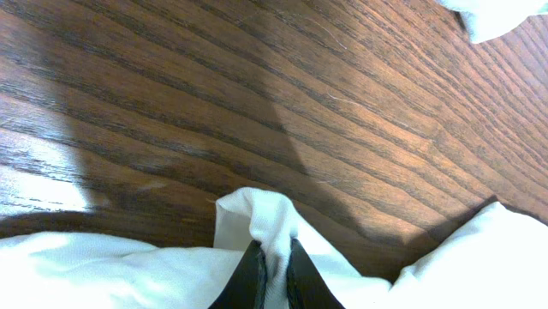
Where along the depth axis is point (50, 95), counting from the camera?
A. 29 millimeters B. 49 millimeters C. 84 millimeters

C. 84 millimeters

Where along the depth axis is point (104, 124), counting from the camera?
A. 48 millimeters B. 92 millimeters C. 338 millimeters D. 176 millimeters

B. 92 millimeters

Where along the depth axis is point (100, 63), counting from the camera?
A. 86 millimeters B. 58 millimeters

A. 86 millimeters

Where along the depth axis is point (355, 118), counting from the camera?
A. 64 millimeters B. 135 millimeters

B. 135 millimeters

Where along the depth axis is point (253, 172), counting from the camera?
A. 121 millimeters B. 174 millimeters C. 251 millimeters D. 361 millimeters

A. 121 millimeters

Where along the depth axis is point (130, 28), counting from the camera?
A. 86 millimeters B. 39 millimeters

A. 86 millimeters

